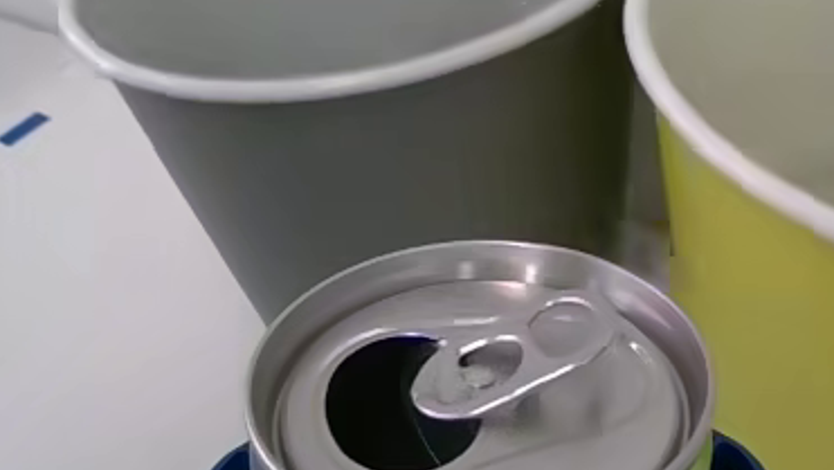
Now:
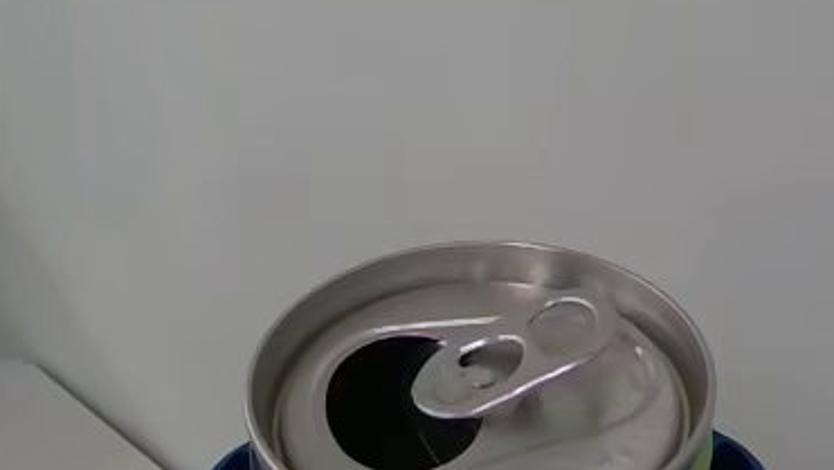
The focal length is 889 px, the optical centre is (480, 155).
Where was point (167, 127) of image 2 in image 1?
out of view
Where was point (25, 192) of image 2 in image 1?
out of view
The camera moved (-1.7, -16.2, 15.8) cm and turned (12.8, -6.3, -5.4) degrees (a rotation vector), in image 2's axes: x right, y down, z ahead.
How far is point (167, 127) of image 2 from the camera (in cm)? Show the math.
Match in image 1: out of view, so can't triangulate
Depth ≈ 40.1 cm
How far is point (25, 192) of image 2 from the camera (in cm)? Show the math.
Match in image 1: out of view, so can't triangulate
Depth ≈ 55.6 cm
